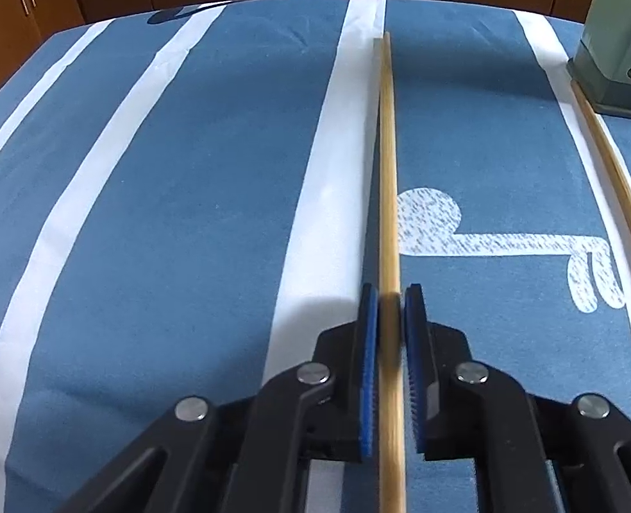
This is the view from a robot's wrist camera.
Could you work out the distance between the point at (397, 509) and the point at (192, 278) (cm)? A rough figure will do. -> ~11 centimeters
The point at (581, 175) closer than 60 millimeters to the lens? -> No
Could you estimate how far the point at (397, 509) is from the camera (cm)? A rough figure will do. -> ~10 centimeters
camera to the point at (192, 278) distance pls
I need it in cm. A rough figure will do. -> ~15 centimeters
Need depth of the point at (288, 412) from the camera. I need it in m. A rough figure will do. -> ~0.07 meters
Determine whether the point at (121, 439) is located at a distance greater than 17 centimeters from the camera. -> No
